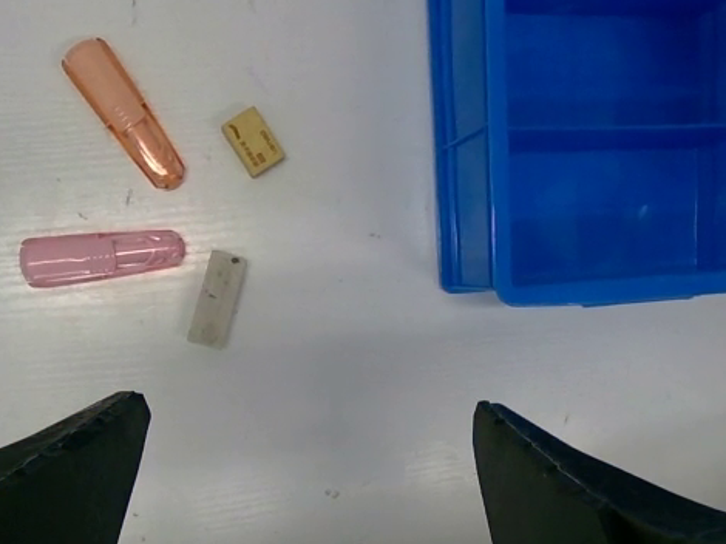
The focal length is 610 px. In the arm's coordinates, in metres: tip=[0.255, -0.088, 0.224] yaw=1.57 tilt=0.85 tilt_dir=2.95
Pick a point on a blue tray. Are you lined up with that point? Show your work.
Blue tray: pixel (627, 113)
Spot straight below the gripper: (245, 351)
Error right in the image ≈ 0.242 m
Error up in the image ≈ 0.153 m
Image right, in the arm's axes = (cos(yaw), sin(yaw)) = (cos(1.57), sin(1.57)) = (0.001, 1.000)
Image up, in the arm's axes = (-sin(yaw), cos(yaw)) = (-1.000, 0.001)
Move = error right * image right + error up * image up = 0.242 * (0.001, 1.000) + 0.153 * (-1.000, 0.001) = (-0.153, 0.242) m
New position = tip + move = (0.255, -0.088) + (-0.153, 0.242) = (0.102, 0.154) m
Length of the move = sqrt((-0.153)^2 + 0.242^2) = 0.286 m
Lined up (within 0.02 m)? 0.286 >= 0.02, so no
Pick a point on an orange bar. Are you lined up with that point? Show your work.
Orange bar: pixel (91, 65)
Spot straight below the gripper: (245, 351)
Error right in the image ≈ -0.082 m
Error up in the image ≈ 0.152 m
Image right, in the arm's axes = (cos(yaw), sin(yaw)) = (cos(1.57), sin(1.57)) = (0.001, 1.000)
Image up, in the arm's axes = (-sin(yaw), cos(yaw)) = (-1.000, 0.001)
Move = error right * image right + error up * image up = -0.082 * (0.001, 1.000) + 0.152 * (-1.000, 0.001) = (-0.152, -0.082) m
New position = tip + move = (0.255, -0.088) + (-0.152, -0.082) = (0.103, -0.170) m
Length of the move = sqrt((-0.152)^2 + (-0.082)^2) = 0.173 m
Lined up (within 0.02 m)? 0.173 >= 0.02, so no
